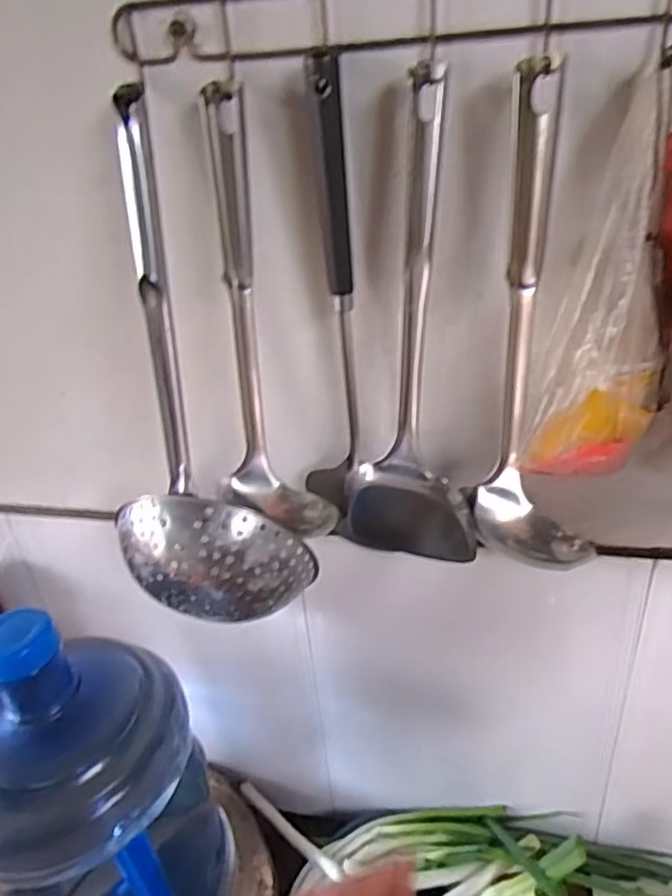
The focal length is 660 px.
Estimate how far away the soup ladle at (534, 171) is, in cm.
43.3
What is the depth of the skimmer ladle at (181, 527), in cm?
47.6
